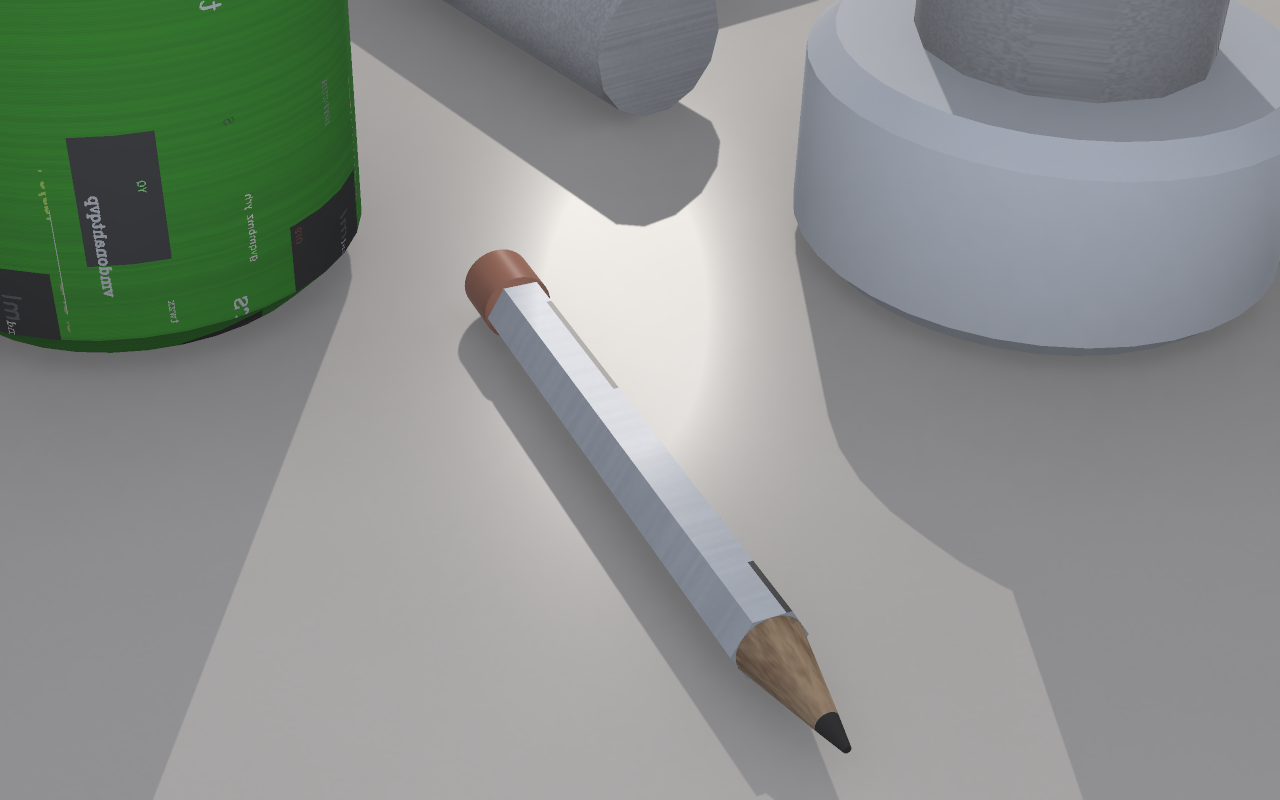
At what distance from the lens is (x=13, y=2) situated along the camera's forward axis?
0.221 meters

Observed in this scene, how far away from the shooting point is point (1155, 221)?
249 mm

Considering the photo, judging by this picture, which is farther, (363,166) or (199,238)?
(363,166)

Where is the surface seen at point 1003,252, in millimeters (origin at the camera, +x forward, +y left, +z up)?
(253, -51, 21)

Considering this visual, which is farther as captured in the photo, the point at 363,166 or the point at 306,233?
the point at 363,166

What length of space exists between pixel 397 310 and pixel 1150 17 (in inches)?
4.55

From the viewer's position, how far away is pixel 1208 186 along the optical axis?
0.248 meters

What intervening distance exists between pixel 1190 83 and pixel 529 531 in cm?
11.7

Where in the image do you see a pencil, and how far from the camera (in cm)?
[656, 493], 22.0 cm

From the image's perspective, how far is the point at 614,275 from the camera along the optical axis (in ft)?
0.919

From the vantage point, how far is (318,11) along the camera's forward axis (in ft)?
0.810

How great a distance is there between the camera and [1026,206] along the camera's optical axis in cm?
24.8

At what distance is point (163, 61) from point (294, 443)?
52 millimetres

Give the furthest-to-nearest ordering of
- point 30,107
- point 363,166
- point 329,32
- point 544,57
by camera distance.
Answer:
point 544,57
point 363,166
point 329,32
point 30,107

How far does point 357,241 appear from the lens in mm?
286

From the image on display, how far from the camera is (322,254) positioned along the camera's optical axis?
265mm

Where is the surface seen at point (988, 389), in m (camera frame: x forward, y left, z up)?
(0.258, -0.050, 0.002)

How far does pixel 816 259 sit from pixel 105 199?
11.0 centimetres
